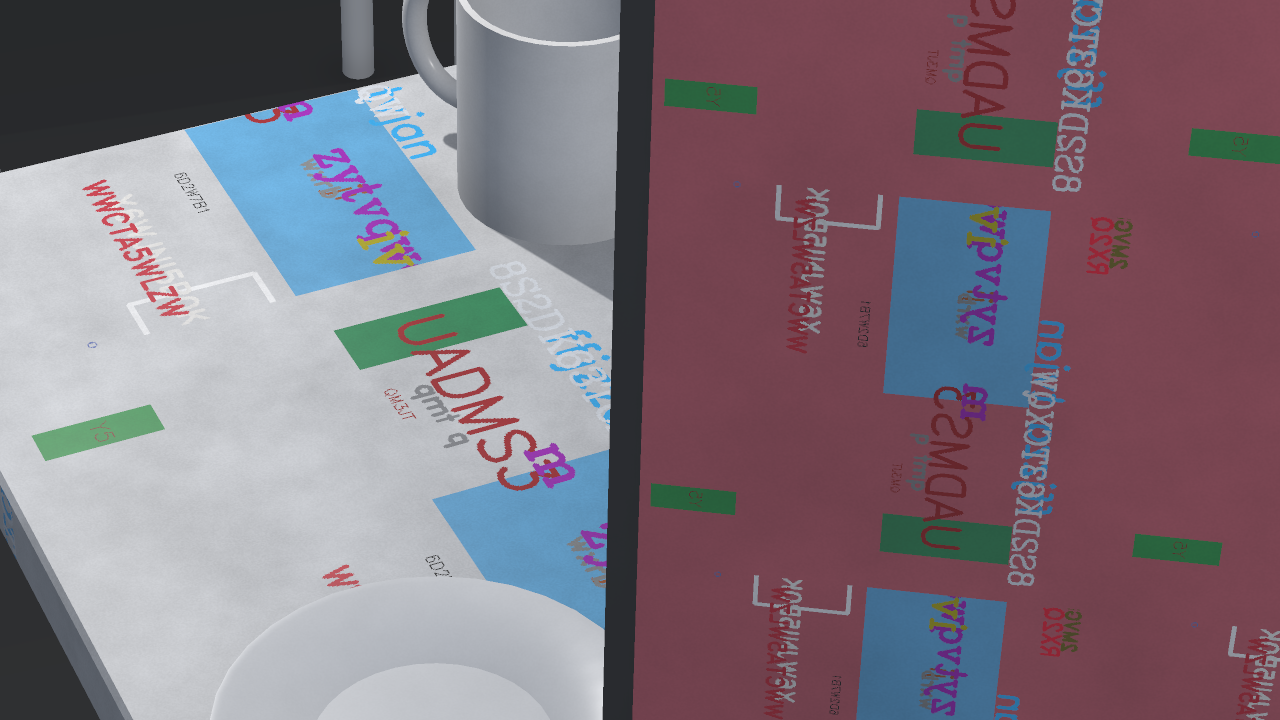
(1) Does the spot at [1070, 14] lie farther from the camera than the spot at [593, 662]?
Solution: no
(2) Given the spot at [85, 708] and the spot at [852, 69], return the one farther from the camera.
Solution: the spot at [85, 708]
(3) How far back from the lens is the spot at [777, 521] (centimetres)?
Solution: 104.3 centimeters
(4) Depth reading at the spot at [927, 222] (centimetres)?
Solution: 97.4 centimeters
(5) Work out how far the spot at [1049, 685] is from the camera's viewpoint. Report lengths in centimetres.
Solution: 106.6 centimeters
